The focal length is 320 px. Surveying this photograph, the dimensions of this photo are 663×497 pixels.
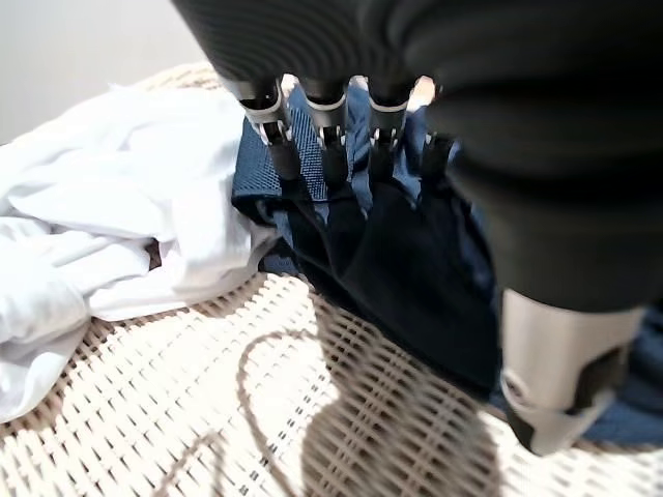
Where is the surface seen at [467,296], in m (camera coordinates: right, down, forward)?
(0.064, 0.015, 0.161)

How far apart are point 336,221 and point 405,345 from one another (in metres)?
0.072

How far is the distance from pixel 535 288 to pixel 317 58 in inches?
2.63

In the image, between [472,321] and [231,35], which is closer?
[231,35]

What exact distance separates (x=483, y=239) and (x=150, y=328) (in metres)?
0.187

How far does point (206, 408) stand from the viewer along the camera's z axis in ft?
0.504

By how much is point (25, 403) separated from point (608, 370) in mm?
232

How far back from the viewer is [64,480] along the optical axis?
0.142 meters

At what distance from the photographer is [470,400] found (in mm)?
144

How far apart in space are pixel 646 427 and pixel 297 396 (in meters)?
0.146

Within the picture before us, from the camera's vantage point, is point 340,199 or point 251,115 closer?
point 251,115

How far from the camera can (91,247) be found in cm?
18.1

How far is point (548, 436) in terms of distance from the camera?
0.272 feet

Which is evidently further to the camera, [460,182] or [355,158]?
[355,158]

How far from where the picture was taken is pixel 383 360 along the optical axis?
15.9 cm

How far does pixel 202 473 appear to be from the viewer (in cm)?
13.8

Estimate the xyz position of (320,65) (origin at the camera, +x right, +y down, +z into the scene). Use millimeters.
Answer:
(-4, -46, 74)

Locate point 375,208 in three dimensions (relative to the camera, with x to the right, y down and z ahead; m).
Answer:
(0.020, -0.032, 0.175)

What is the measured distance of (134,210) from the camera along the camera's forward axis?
182mm

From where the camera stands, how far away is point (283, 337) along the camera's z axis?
0.171 meters

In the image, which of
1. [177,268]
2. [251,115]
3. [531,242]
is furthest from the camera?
[177,268]

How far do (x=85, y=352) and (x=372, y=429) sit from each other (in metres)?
0.158

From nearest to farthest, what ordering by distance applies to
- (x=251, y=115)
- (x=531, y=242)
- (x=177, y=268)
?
(x=531, y=242) < (x=251, y=115) < (x=177, y=268)
